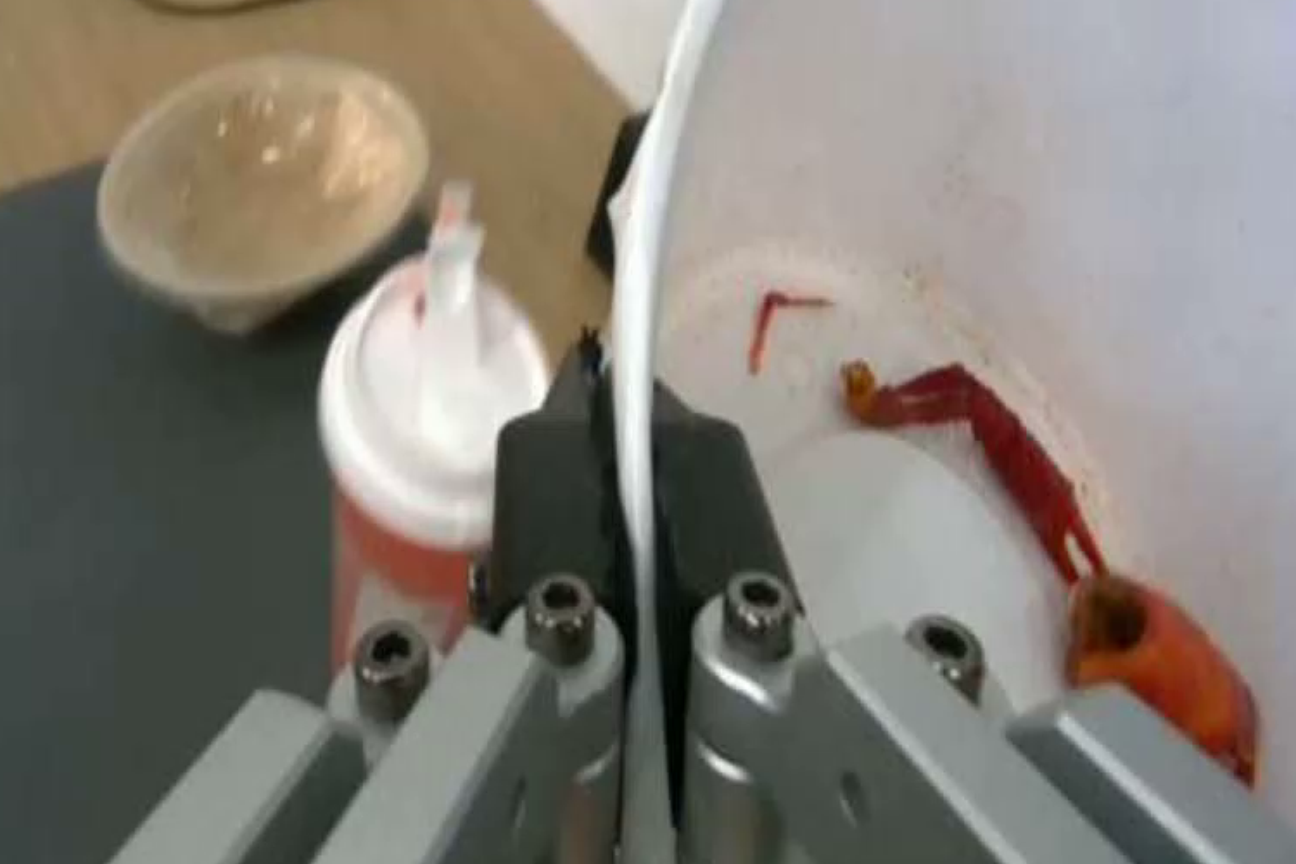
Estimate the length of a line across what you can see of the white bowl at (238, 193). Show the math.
True span ≈ 20.9 cm
Edge pixels: (119, 270), (398, 91)
Apparent span = sqrt((398 - 119)^2 + (270 - 91)^2) = 331 px
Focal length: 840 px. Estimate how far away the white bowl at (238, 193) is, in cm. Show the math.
Distance = focal length * true span / apparent span = 840 * 20.9 / 331 = 53.0 cm
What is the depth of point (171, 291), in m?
0.448
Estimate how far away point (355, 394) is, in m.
0.292
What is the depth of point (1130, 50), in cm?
19.0
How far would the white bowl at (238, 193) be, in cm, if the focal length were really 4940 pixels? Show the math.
Distance = focal length * true span / apparent span = 4940 * 20.9 / 331 = 311.9 cm
